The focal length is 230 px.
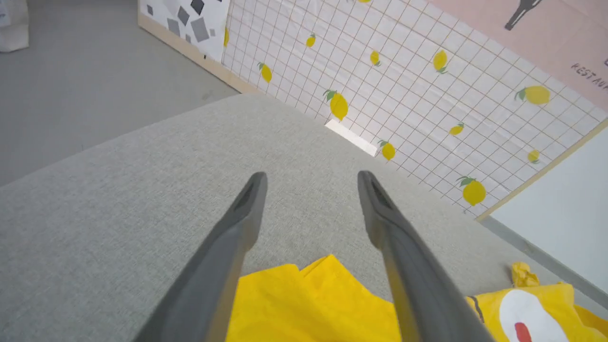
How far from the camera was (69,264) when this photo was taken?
0.153m

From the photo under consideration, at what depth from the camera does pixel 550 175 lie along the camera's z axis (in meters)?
0.845

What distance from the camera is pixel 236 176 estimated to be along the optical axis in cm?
26.0

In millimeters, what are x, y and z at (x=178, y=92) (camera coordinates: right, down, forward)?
(-504, -281, 934)

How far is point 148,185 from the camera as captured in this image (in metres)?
0.219

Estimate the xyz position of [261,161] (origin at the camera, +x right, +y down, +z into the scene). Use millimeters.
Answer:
(-53, -1, 290)

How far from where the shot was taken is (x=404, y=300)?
0.060 metres

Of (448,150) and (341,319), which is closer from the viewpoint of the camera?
(341,319)

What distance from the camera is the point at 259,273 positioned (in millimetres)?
178

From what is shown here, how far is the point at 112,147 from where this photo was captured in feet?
0.796

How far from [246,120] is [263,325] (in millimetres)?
269

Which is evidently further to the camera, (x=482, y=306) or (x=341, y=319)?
(x=482, y=306)

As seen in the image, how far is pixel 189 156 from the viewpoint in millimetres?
262

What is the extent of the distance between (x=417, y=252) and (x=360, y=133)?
873mm

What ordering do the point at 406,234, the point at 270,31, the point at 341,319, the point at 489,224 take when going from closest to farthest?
the point at 406,234
the point at 341,319
the point at 270,31
the point at 489,224

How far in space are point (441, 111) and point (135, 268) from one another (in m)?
0.856

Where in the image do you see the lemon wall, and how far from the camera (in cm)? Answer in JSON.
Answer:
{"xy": [403, 85], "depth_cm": 76.4}

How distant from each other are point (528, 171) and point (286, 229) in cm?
88.4
